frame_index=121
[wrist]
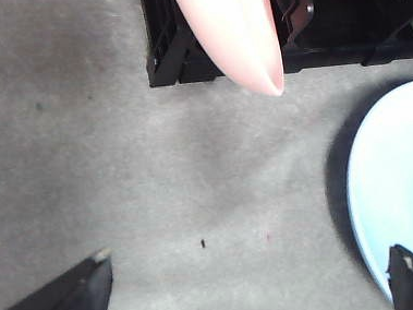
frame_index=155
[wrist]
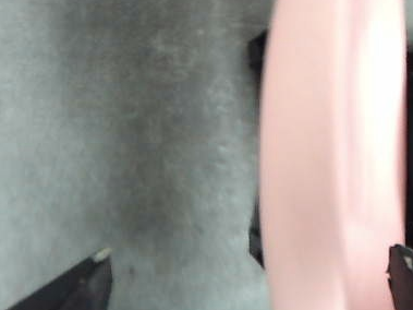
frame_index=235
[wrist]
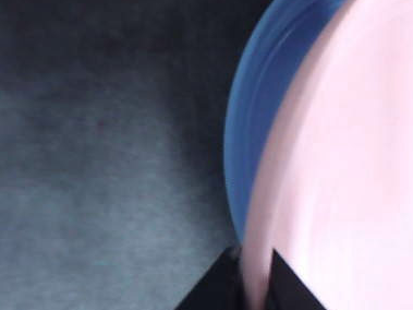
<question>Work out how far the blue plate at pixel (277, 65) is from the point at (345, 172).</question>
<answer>0.072 metres</answer>
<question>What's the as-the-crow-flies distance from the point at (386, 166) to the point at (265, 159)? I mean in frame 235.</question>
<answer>0.082 metres</answer>
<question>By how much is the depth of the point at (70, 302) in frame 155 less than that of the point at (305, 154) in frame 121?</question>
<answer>0.228 metres</answer>
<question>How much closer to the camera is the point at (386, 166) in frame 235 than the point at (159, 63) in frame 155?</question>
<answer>0.104 metres</answer>
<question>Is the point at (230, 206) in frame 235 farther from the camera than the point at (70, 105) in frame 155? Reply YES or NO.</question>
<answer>NO</answer>
